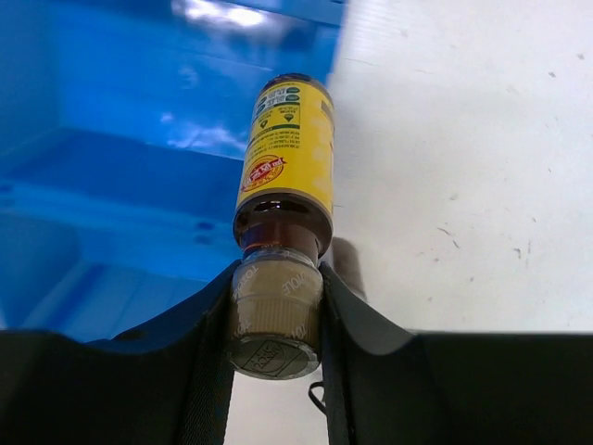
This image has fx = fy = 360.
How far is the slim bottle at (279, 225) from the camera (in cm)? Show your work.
Physical size ≈ 3.9 cm
Opposite edges: (233, 224), (331, 228)
Size in the image = √((331 - 233)² + (228 - 224)²) = 98 px
Depth = focal length × physical size / size in the image = 360 × 3.9 / 98 = 14.3 cm
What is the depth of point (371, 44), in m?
0.285
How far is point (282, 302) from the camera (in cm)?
10.9
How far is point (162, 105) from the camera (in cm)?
31.2
